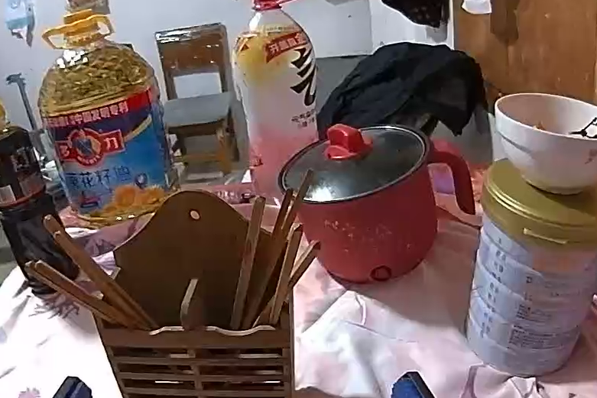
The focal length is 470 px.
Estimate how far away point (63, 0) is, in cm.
222.5
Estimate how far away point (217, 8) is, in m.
2.263
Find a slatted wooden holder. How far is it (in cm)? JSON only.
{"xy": [213, 381], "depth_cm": 35.9}
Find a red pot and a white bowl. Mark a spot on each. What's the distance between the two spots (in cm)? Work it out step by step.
Red pot: at (371, 208), depth: about 44.1 cm
White bowl: at (549, 115), depth: about 34.7 cm
Difference in the image plane: about 17.4 cm
Depth difference = 44.1 - 34.7 = 9.4 cm
Straight-line distance = sqrt(difference in the image plane^2 + depth difference^2) = sqrt(17.4^2 + 9.4^2) = 19.8 cm
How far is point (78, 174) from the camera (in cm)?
60.0
